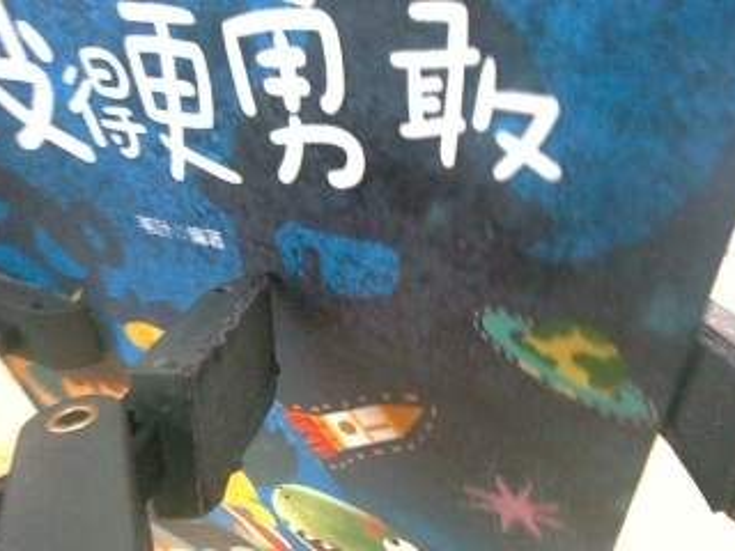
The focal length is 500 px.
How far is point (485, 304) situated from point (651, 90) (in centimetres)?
4.0

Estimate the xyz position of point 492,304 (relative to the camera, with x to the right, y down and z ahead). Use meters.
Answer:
(0.021, 0.005, 0.083)

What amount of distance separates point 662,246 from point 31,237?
0.531ft

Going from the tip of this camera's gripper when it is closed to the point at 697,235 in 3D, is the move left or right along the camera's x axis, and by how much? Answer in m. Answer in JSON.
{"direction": "right", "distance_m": 0.034}

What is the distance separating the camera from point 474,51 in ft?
0.244

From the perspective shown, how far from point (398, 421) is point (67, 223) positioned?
0.105 meters

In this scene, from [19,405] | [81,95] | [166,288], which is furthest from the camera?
[19,405]

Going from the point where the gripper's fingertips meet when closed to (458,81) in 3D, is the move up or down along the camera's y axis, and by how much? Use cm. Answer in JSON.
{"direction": "up", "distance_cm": 3.7}

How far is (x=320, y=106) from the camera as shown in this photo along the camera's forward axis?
91 mm

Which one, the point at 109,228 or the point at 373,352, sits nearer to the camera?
the point at 373,352

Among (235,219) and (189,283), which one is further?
(189,283)

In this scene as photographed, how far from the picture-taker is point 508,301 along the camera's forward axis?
3.25 inches

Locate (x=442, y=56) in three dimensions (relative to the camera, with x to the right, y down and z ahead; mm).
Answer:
(12, -34, 77)

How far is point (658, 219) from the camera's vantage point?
0.246 ft

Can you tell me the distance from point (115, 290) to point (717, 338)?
0.145 m

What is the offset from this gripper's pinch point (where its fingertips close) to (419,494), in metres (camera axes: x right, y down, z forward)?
(-0.004, 0.047, 0.009)

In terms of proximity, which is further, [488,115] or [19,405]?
[19,405]

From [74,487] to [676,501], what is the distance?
0.287m

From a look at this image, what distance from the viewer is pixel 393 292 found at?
86mm

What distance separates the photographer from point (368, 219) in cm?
9.9

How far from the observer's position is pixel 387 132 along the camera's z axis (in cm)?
8.8

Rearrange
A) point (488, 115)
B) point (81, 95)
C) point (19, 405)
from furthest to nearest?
point (19, 405)
point (81, 95)
point (488, 115)

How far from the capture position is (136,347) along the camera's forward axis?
0.518 feet

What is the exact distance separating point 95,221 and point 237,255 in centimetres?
6.0

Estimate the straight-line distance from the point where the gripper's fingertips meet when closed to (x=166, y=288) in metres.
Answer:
0.074

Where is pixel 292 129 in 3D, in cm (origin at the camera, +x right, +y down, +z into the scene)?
(-1.4, -2.8, 9.6)

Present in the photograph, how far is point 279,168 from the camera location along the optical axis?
0.102 m
